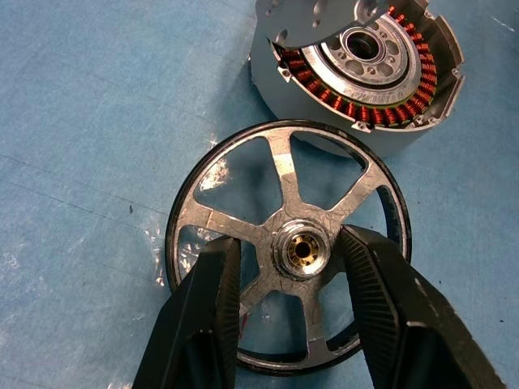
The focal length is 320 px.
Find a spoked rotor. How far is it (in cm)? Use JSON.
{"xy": [289, 242], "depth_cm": 10.1}
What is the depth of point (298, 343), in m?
0.11
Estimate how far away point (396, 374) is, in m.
0.07
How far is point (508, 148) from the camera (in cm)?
18.2
